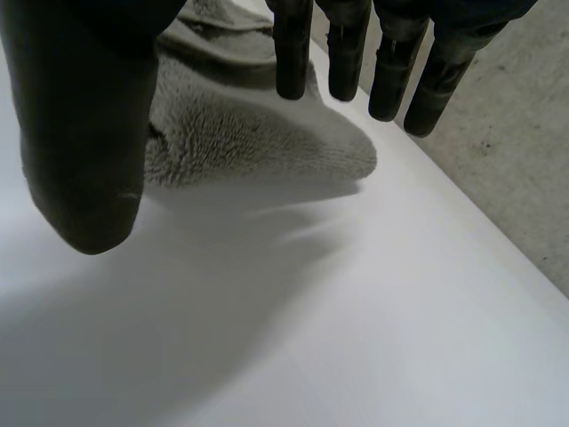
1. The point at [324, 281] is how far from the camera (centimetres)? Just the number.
19.0
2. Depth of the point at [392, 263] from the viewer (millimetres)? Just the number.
242
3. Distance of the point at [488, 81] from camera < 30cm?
no
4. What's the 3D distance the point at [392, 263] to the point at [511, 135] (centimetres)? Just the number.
44.2
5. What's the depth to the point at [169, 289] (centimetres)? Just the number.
14.2
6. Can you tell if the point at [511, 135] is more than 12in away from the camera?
yes
